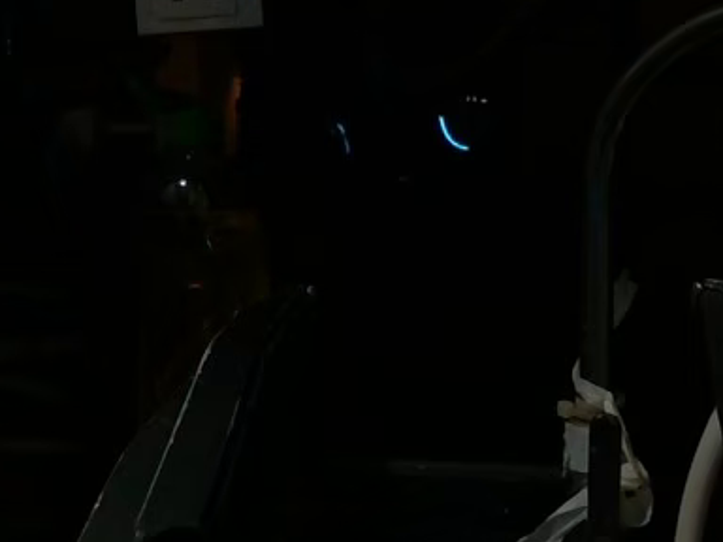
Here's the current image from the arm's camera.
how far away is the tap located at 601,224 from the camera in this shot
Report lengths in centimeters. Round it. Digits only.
36
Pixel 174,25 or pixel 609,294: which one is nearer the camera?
pixel 609,294
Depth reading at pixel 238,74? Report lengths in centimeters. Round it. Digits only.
46
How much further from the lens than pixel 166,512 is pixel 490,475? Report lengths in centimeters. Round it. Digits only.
38
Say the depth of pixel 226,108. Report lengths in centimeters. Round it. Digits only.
46
